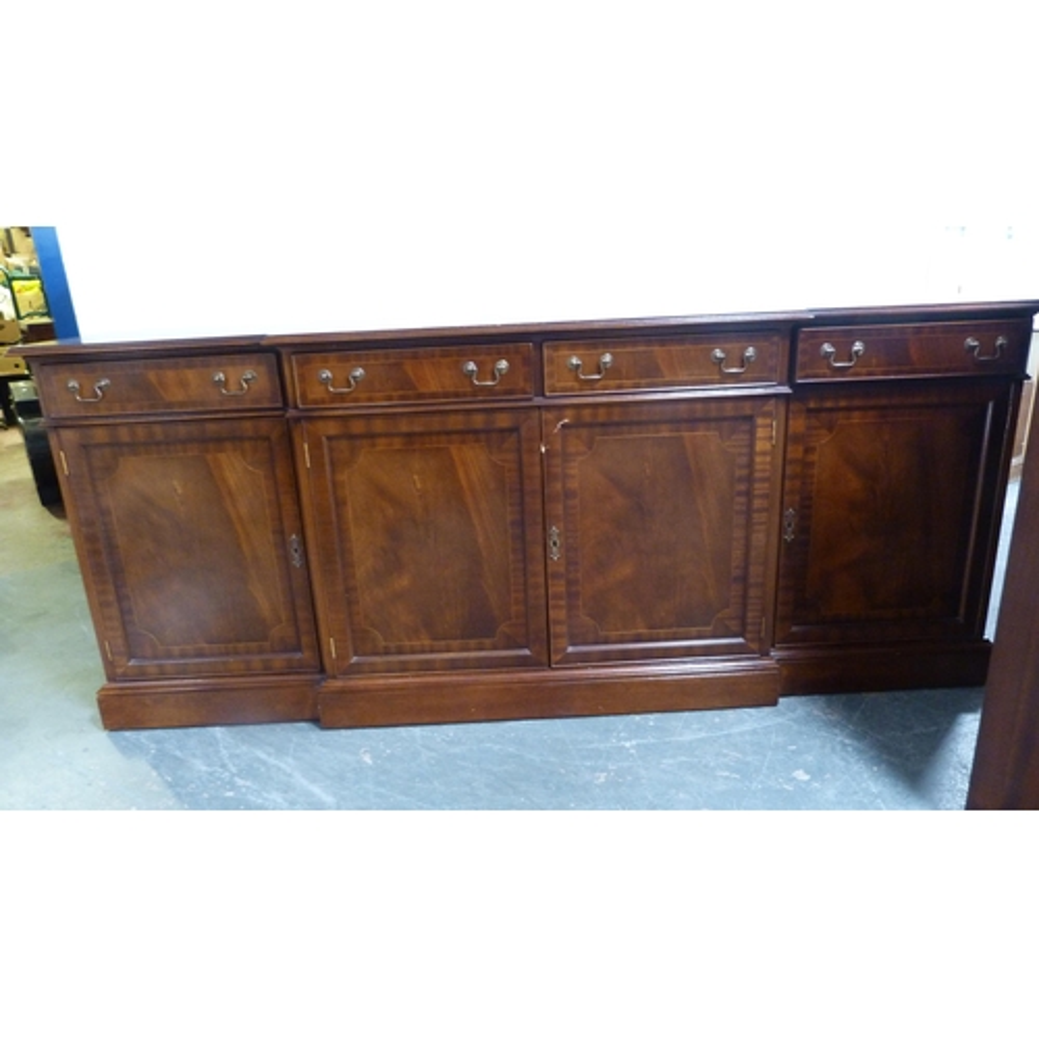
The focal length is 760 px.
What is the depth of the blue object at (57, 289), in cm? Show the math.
Endpoints: (42, 226), (68, 339)
Actual size ~ 40.9 cm
Apparent size = sqrt((68 - 42)**2 + (339 - 226)**2) = 116 px
Depth = focal length * actual size / apparent size = 760 * 40.9 / 116 = 268.0 cm
